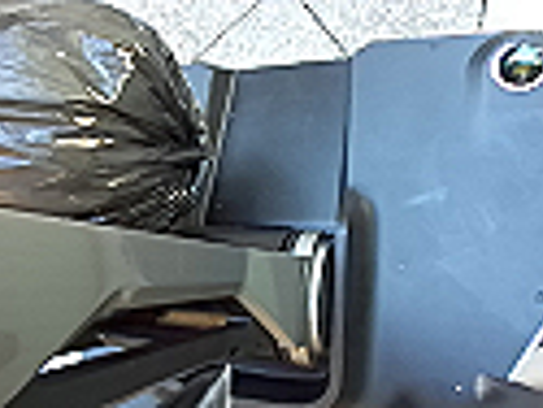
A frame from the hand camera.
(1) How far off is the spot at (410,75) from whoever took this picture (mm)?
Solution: Maybe 439 mm.
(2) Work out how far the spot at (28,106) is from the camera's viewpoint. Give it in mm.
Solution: 262 mm from the camera.
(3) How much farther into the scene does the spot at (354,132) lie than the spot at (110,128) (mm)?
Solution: Approximately 167 mm.
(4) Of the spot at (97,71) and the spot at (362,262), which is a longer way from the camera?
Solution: The spot at (362,262) is the farther one.
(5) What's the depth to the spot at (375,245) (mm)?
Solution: Roughly 402 mm.
